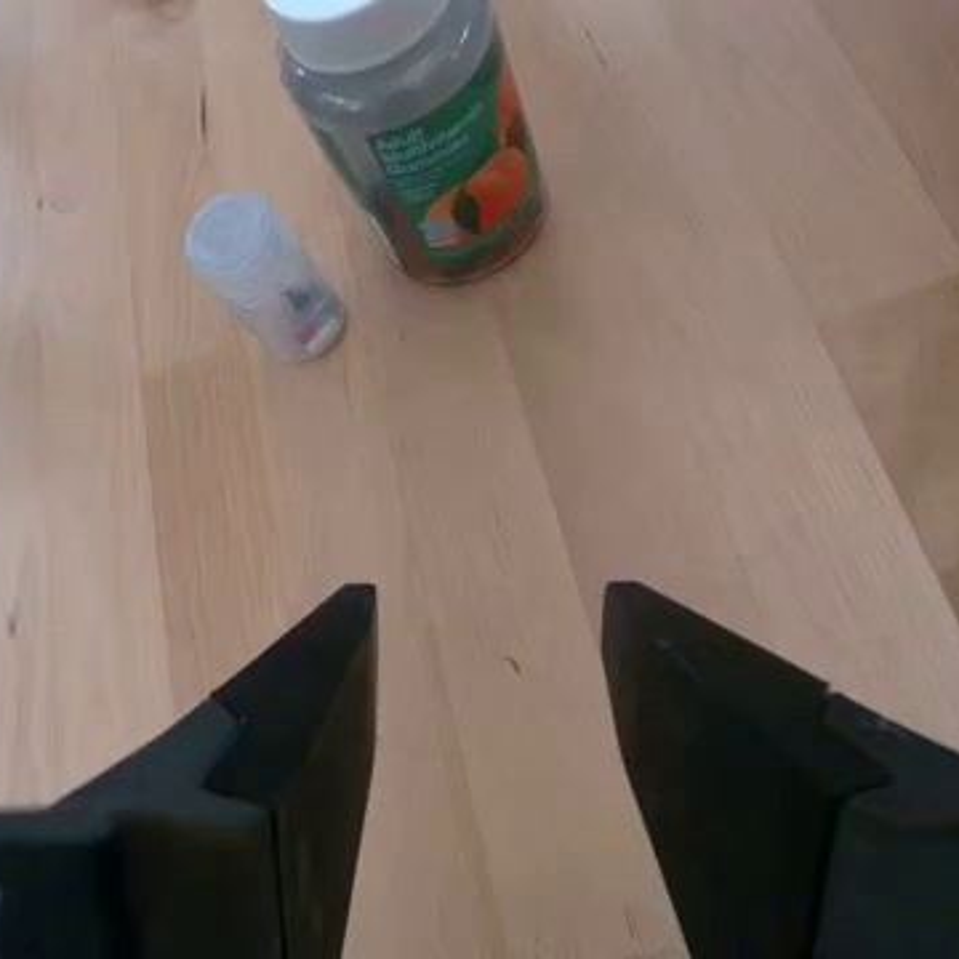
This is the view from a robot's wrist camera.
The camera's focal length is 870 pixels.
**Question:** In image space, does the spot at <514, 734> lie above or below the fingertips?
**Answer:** Below.

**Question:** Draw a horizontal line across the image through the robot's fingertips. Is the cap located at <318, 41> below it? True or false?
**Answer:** False.

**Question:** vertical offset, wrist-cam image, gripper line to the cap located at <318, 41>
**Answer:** 8.4 cm up.

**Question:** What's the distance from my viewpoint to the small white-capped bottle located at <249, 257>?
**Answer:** 26.9 cm.

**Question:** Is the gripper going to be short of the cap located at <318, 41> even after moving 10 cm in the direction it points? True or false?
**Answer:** True.

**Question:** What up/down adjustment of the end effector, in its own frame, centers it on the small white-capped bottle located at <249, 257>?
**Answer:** 2.7 cm up.

